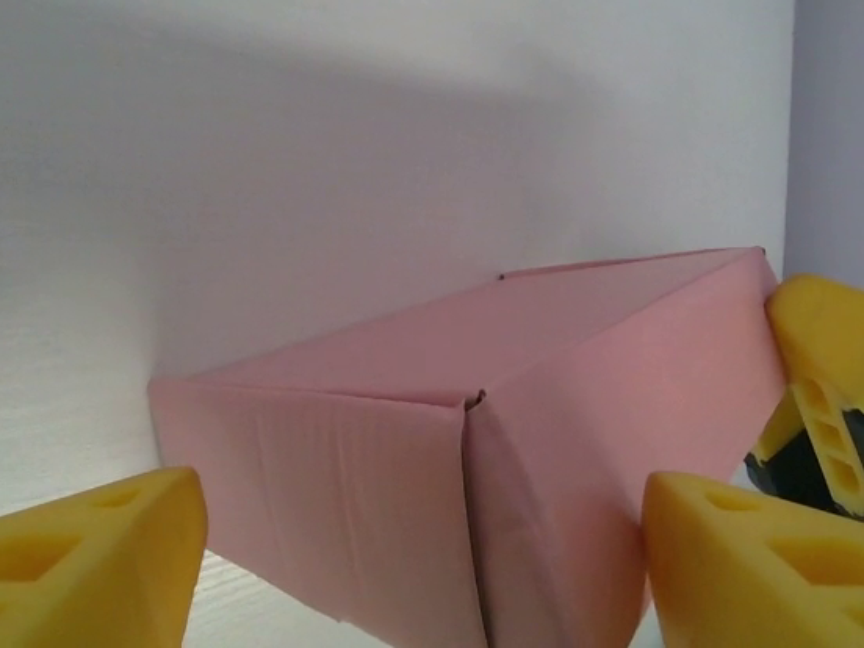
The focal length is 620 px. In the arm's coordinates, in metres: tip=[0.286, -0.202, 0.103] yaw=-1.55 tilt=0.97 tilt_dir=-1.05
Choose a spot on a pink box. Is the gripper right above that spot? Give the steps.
Pink box: pixel (428, 468)
Spot straight below the gripper: (433, 500)
Gap right in the picture ≈ -0.008 m
Gap up in the picture ≈ 0.008 m
Picture right, in the arm's axes = (cos(yaw), sin(yaw)) = (cos(-1.55), sin(-1.55)) = (0.021, -1.000)
Picture up, in the arm's axes = (-sin(yaw), cos(yaw)) = (1.000, 0.021)
Move = gap right · picture right + gap up · picture up = -0.008 · (0.021, -1.000) + 0.008 · (1.000, 0.021) = (0.008, 0.008) m
Goal = tip + move = (0.286, -0.202) + (0.008, 0.008) = (0.294, -0.194) m
Length of the move = √(0.008² + 0.008²) = 0.011 m
Lined up (within 0.02 m)? 0.011 < 0.02, so yes
